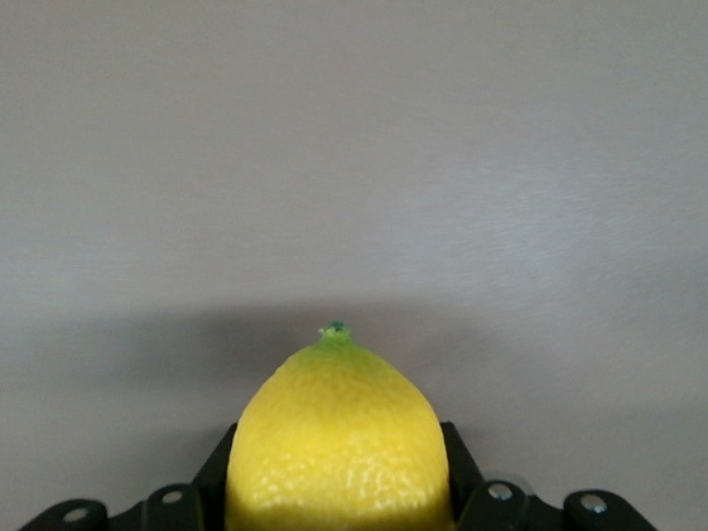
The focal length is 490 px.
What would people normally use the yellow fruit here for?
It is normally used to add sour juice or zest to food and drinks.
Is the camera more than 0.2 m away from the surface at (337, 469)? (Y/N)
N
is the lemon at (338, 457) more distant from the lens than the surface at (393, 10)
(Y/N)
N
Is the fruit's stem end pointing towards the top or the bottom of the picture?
The stem end is pointing towards the top of the picture.
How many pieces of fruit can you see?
There is one piece of fruit.
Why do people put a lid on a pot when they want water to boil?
The lid keeps heat in, so the water boils sooner.
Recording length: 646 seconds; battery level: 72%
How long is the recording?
646 seconds
